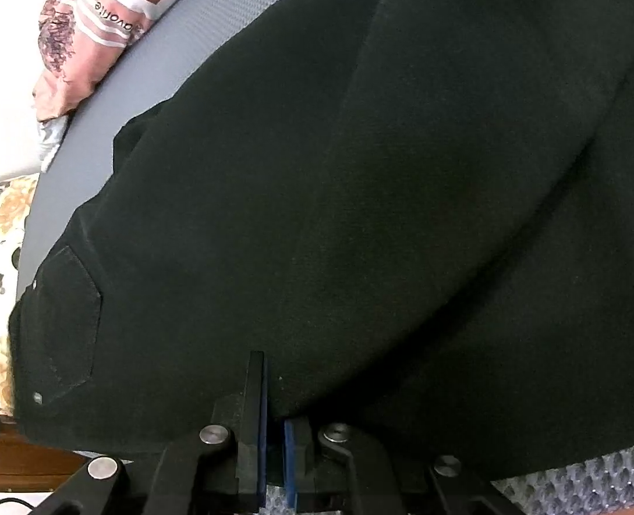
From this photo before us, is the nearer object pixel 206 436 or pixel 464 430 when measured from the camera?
pixel 206 436

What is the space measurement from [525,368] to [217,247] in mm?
139

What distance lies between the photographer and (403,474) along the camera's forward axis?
0.225 ft

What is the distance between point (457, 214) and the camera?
10.1 cm

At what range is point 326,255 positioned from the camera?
0.113 metres

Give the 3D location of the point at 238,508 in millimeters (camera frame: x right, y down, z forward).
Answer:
(-15, 54, 62)

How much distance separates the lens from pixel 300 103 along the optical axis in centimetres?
14.5

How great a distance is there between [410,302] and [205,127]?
12.6 centimetres

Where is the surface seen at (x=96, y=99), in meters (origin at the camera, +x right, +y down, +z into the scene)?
(-0.328, -0.251, 0.437)

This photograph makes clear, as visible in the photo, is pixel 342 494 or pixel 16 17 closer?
pixel 342 494

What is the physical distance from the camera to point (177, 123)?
167 millimetres

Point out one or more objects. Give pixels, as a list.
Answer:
- pants (389,167)

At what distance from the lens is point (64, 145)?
1.684ft

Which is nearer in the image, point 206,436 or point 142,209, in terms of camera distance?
point 206,436

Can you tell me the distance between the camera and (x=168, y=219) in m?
0.179

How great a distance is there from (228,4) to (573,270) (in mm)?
311

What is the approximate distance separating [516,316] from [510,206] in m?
0.033

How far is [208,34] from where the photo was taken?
251 millimetres
